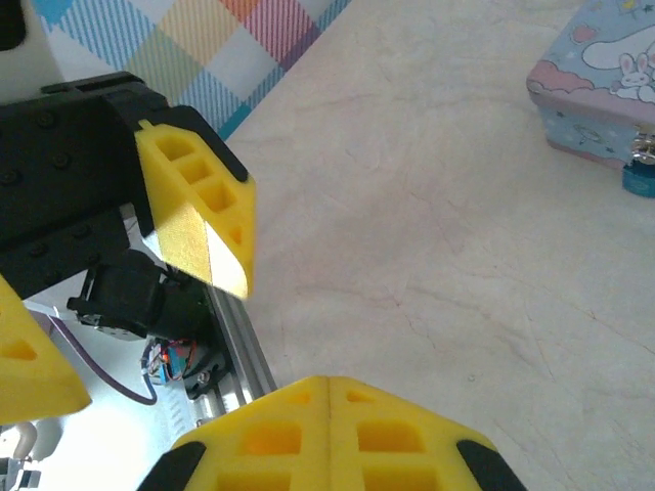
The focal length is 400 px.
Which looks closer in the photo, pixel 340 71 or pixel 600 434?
pixel 600 434

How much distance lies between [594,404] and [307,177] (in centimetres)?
36.3

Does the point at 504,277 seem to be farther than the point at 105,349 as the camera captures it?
No

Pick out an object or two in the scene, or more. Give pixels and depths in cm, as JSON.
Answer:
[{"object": "tin box", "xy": [599, 87], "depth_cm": 25.4}]

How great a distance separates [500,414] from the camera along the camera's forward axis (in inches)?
11.13

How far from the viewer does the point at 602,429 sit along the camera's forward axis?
248 mm

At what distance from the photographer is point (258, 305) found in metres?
0.465

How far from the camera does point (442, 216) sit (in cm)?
37.0

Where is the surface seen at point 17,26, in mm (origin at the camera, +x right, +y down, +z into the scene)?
(-87, -63, 114)

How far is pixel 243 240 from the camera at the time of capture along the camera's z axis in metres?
0.125

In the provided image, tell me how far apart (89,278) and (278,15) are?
48.3cm

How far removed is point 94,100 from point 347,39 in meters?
0.501

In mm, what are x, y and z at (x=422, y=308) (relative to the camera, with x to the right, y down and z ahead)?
(86, 53, 347)

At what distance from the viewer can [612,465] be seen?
0.239m

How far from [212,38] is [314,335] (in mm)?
478

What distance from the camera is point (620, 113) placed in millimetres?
241

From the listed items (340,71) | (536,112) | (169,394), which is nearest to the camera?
(536,112)

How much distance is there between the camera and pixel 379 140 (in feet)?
1.482
